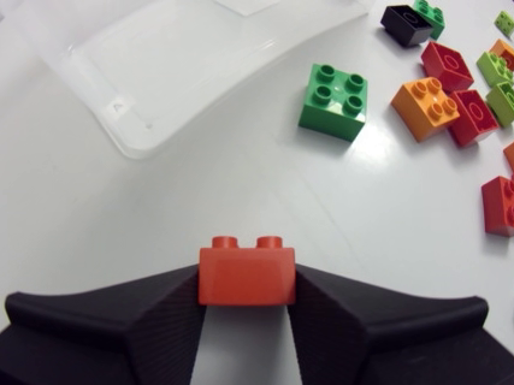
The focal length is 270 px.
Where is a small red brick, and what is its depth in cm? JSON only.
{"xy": [247, 271], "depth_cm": 8.5}
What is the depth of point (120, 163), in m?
0.132
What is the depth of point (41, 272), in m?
0.112
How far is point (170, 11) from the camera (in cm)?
17.5
